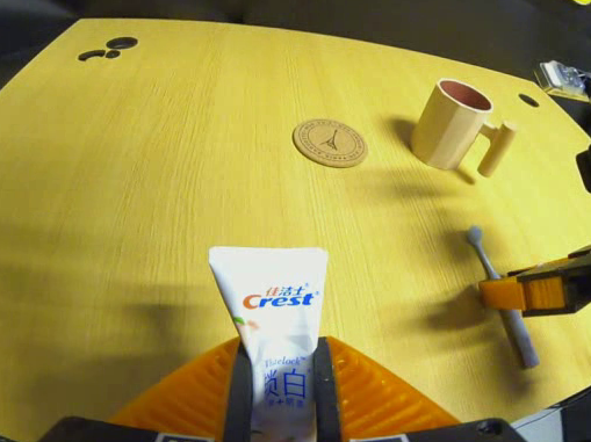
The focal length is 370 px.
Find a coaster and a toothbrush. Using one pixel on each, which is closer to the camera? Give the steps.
Coaster: pixel (330, 143), depth ≈ 45.5 cm
Toothbrush: pixel (489, 263), depth ≈ 34.8 cm
Compare the depths: 34.8 < 45.5
Answer: toothbrush
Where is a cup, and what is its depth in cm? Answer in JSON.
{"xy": [453, 123], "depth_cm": 40.9}
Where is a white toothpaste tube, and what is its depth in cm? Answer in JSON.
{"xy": [280, 298], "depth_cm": 11.8}
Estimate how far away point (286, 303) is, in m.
0.119
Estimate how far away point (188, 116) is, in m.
0.439
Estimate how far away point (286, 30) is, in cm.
70.0
